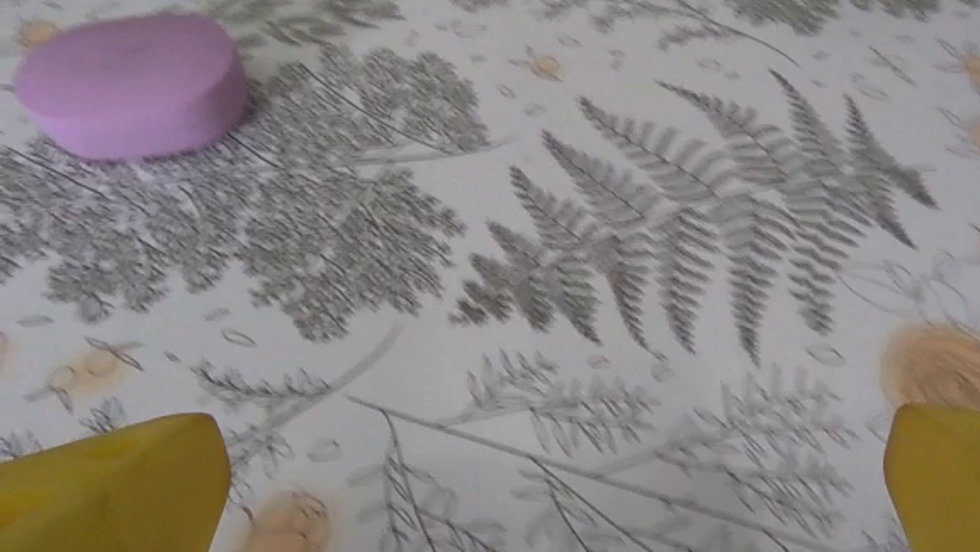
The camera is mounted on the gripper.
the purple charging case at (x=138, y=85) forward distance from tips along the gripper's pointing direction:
11.2 centimetres
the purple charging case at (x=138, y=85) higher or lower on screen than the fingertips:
higher
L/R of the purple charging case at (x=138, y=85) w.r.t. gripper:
left
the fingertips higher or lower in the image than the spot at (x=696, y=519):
higher
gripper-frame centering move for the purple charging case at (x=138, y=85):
11.6 centimetres to the left / 2.0 centimetres up
